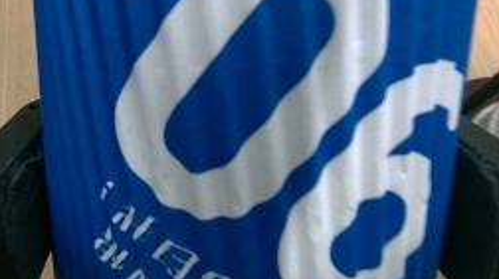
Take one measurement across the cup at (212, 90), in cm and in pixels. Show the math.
True span ≈ 5.7 cm
Edge pixels: (42, 90), (460, 90)
Span in the image = 460 − 42 = 418 px
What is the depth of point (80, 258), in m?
0.06
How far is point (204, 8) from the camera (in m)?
0.04
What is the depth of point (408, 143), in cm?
5.3
